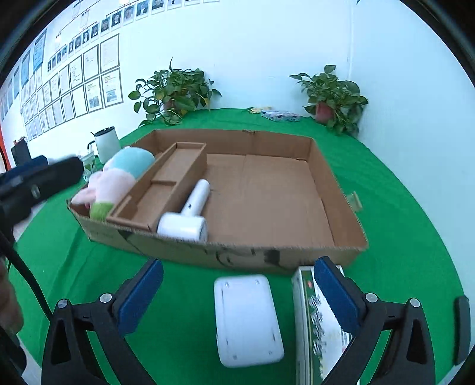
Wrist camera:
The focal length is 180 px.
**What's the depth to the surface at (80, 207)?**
roughly 0.253 m

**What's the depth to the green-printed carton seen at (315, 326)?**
roughly 0.135 m

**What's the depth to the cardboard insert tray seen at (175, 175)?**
roughly 0.364 m

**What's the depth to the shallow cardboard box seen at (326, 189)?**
roughly 0.356 m

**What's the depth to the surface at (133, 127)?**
roughly 1.406 m

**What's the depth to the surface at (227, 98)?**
roughly 1.200 m

